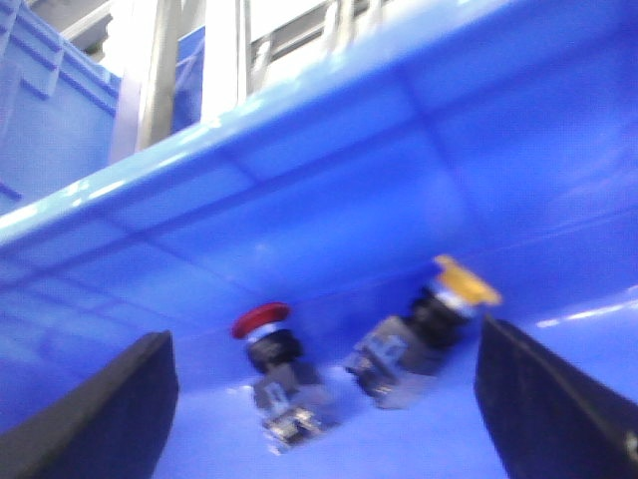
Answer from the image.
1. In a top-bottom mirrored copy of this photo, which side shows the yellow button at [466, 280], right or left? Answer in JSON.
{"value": "right"}
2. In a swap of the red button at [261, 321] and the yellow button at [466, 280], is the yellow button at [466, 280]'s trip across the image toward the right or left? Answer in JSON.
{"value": "left"}
